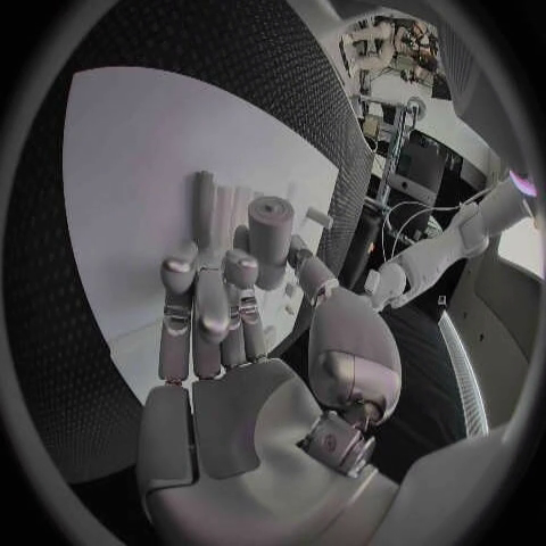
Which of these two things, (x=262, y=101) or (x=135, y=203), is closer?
(x=135, y=203)

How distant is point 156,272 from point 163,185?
2.31 inches

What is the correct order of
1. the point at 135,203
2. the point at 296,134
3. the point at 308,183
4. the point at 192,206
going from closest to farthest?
1. the point at 135,203
2. the point at 192,206
3. the point at 296,134
4. the point at 308,183

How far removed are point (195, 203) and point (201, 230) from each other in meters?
0.02

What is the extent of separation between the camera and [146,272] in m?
0.10

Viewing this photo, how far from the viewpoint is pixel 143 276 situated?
10.4 centimetres

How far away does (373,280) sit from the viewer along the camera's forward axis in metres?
0.35

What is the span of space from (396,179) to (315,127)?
0.96 m

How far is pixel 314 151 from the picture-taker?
0.662 ft

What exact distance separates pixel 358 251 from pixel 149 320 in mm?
1341

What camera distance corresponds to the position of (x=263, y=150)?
0.464ft

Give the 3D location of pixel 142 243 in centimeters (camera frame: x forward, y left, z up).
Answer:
(9.5, 9.9, 1.8)

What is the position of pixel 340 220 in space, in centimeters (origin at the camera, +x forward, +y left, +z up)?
(40.7, -20.8, 12.3)

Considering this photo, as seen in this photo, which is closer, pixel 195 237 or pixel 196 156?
pixel 196 156

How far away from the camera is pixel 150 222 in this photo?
9.4 centimetres

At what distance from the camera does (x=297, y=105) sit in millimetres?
148

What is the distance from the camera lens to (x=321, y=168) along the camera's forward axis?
9.17 inches

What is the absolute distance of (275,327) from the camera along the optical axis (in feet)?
1.10

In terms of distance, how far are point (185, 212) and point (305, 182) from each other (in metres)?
0.17

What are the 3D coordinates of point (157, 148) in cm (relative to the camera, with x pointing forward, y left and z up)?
(7.6, 7.8, 7.0)

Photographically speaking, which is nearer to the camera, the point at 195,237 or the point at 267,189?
the point at 195,237

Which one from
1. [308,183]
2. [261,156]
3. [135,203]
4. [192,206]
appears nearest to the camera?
[135,203]

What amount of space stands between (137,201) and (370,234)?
135.8 centimetres
